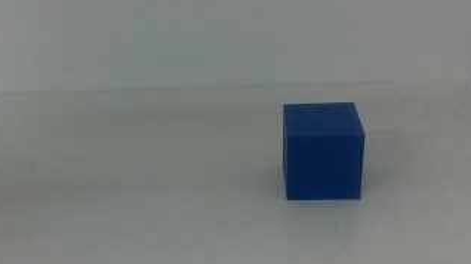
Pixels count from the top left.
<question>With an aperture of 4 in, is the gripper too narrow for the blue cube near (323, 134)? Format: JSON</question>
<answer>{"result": false}</answer>
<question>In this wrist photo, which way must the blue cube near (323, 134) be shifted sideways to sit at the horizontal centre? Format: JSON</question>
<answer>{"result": "left"}</answer>
